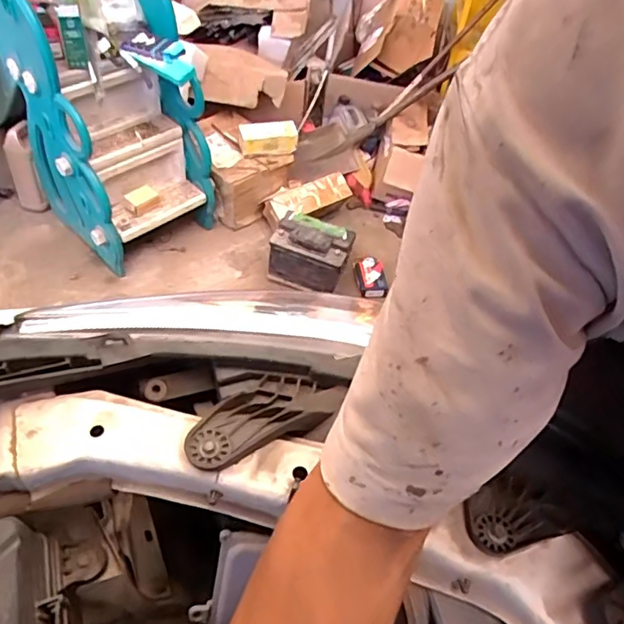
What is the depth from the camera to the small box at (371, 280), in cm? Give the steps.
Edges: (370, 256), (370, 298)
Real size across the line of sight ≈ 14.2 cm
Apparent size = 298 − 256 = 42 px
Focal length ≈ 540 px
Depth = focal length × real size ÷ apparent size = 540 × 14.2 ÷ 42 = 182.6 cm
